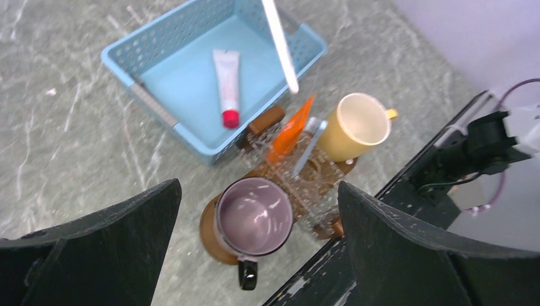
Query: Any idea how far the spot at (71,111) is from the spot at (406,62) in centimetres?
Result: 68.5 centimetres
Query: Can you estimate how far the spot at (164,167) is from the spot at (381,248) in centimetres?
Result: 37.4 centimetres
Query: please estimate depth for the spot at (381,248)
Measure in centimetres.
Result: 9.1 centimetres
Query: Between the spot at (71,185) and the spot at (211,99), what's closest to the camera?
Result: the spot at (71,185)
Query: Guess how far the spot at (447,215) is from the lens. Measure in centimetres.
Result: 51.2 centimetres
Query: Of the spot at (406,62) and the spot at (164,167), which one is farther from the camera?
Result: the spot at (406,62)
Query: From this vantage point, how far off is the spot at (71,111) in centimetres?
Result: 40.5 centimetres
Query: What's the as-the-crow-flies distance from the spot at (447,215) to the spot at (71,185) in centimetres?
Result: 62.5 centimetres
